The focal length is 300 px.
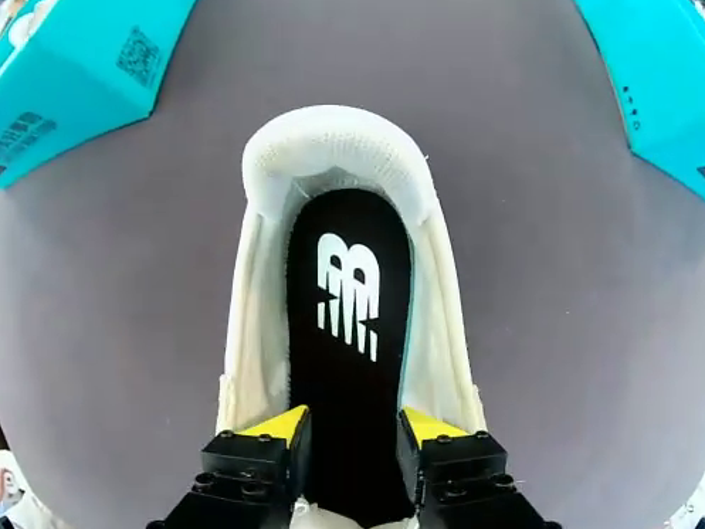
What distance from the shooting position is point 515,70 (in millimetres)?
172

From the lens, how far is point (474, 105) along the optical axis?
0.570 ft

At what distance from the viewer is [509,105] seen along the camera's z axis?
0.17 metres

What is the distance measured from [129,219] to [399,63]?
0.23 metres

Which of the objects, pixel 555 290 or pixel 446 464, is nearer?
pixel 446 464

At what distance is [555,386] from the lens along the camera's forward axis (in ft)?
0.57

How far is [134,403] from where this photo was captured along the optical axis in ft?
0.60

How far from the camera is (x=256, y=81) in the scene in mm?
178

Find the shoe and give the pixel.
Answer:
(335, 148)

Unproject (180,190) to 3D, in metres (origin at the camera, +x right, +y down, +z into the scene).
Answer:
(-0.118, -0.054, 0.179)

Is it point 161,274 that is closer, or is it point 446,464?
point 446,464

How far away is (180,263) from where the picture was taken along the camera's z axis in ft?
0.59

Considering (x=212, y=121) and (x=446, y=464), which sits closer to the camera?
(x=446, y=464)

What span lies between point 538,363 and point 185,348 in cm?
25.0

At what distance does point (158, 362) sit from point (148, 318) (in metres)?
0.03

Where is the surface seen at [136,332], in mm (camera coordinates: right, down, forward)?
(-166, 47, 181)

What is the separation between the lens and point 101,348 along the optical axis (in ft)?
0.60

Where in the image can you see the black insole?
[346, 321]

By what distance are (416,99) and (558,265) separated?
14.8cm
